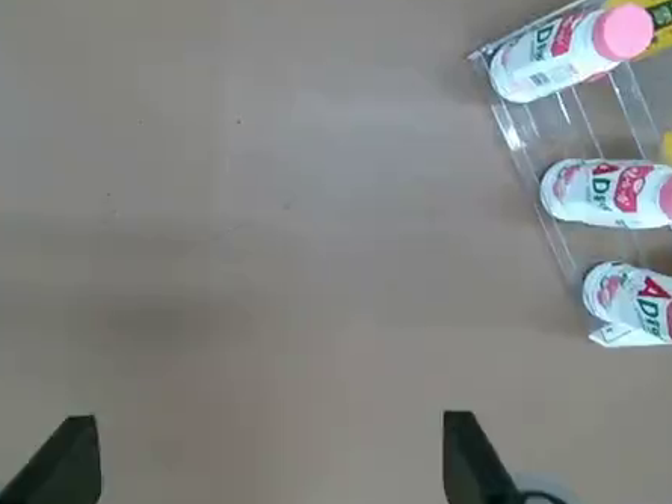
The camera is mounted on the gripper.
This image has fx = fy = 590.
My fingers reach the round pink cap @ (624, 32) once I move 24 cm to the right, 16 cm up and 30 cm forward.
